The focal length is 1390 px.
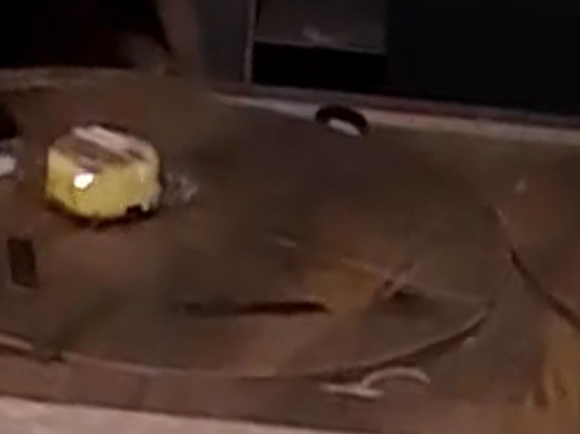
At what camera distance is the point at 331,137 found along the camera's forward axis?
1061 millimetres

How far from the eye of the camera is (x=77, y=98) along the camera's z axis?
1081mm

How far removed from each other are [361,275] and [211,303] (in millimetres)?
96

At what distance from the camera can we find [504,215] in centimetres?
94.2

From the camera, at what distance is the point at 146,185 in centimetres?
92.9

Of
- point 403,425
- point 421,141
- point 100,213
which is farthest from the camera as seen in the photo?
point 421,141

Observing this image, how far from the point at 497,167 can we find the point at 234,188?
21.0 centimetres

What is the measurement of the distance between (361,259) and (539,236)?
12.8cm

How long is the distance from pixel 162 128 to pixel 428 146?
204 mm

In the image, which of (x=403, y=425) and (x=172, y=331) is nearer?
(x=403, y=425)

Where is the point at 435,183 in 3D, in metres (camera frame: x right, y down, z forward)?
(0.105, -0.024, 0.995)

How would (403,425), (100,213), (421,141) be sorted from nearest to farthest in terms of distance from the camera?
(403,425) → (100,213) → (421,141)

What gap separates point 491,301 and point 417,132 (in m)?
0.264

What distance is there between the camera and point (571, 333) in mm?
844

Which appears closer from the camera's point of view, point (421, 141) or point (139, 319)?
point (139, 319)

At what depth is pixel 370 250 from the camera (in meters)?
0.894

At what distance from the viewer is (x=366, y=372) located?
78.4cm

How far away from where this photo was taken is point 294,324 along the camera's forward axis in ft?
2.689

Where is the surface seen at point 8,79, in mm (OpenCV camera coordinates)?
(-221, -109, 1121)

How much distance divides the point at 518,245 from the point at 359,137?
0.637ft

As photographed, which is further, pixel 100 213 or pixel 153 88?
pixel 153 88

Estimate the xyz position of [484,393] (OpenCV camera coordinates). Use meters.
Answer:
(0.110, 0.100, 0.784)

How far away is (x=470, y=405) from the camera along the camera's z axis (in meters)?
0.769
